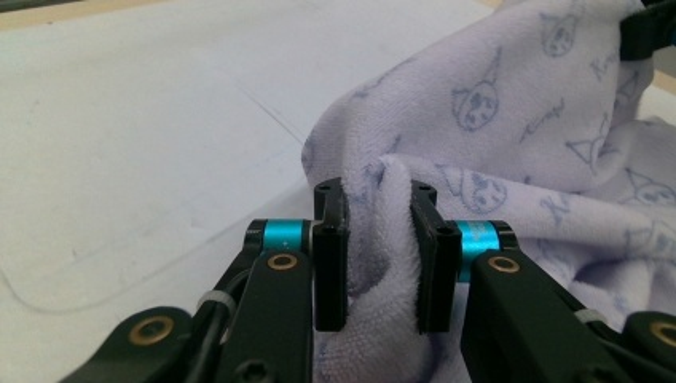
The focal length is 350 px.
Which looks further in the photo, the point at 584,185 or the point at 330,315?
the point at 584,185

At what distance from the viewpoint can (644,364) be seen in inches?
2.03

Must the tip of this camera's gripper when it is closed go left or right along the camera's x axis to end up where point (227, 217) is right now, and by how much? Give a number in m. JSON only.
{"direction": "left", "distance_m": 0.063}

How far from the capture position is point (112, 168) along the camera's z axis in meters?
0.176

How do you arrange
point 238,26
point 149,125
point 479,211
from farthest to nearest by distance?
point 238,26
point 149,125
point 479,211

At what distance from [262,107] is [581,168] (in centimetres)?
18.2

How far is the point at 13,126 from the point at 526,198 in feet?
0.821

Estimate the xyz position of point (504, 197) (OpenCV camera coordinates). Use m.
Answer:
(0.056, 0.002, 0.116)

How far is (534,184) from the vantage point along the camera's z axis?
147 millimetres

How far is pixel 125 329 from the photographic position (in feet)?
0.185

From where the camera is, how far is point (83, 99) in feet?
0.673

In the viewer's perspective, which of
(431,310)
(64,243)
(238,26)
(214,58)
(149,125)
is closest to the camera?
(431,310)

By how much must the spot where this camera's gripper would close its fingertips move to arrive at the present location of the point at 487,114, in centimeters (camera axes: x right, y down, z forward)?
(4.8, -3.7, 1.9)

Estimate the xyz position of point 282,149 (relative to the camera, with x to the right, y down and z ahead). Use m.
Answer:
(-0.032, -0.025, 0.202)

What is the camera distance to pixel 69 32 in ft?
0.810

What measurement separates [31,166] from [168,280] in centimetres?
9.8

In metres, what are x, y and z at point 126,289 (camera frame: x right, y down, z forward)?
(-0.085, 0.040, 0.139)

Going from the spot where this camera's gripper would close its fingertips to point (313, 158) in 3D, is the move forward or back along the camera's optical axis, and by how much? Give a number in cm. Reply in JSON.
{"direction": "forward", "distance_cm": 3.3}

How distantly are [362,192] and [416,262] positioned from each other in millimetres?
26

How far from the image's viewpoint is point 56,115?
0.193m

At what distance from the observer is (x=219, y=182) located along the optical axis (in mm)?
180

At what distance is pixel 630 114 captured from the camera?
7.21 inches

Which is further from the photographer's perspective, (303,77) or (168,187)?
(303,77)

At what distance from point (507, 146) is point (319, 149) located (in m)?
0.078

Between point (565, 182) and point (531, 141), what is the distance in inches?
0.97

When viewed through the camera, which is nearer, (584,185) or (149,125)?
(584,185)

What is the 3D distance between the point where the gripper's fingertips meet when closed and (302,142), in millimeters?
106
